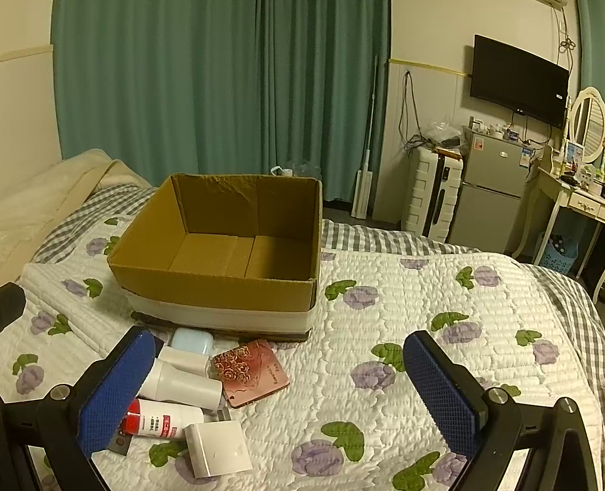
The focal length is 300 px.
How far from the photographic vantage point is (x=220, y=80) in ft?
5.017

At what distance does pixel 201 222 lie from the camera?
447 millimetres

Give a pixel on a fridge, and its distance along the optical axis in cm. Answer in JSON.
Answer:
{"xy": [491, 191], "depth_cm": 144.2}

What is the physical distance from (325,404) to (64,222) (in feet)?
1.917

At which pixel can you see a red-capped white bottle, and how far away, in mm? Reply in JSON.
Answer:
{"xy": [163, 421], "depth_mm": 209}

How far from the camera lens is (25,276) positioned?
0.924 ft

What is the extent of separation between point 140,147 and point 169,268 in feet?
3.458

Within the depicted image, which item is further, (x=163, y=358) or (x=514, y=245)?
(x=514, y=245)

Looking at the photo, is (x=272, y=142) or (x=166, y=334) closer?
(x=166, y=334)

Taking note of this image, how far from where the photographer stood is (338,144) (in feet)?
6.860

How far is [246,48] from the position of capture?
1.686 meters

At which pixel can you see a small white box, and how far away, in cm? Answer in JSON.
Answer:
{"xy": [219, 447], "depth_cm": 20.1}

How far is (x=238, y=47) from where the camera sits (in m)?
1.603

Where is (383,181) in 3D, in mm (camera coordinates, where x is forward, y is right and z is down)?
(2081, 595, -460)

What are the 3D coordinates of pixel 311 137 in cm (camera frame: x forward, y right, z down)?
(212.0, 7.8, -79.9)

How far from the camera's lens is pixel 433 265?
1.383 ft

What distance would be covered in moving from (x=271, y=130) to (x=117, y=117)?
4.282 feet

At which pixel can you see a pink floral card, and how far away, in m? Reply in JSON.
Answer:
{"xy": [250, 371], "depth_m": 0.290}

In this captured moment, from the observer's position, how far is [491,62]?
1323 mm

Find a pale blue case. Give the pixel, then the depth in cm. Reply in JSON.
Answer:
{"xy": [193, 342], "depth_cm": 30.7}

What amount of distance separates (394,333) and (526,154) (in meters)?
1.623

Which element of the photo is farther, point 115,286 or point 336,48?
point 336,48
